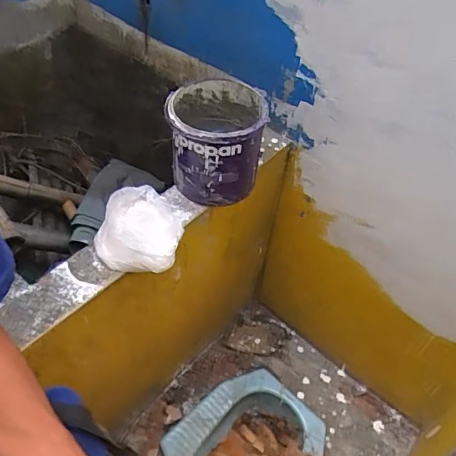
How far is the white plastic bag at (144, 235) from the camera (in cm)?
79.3
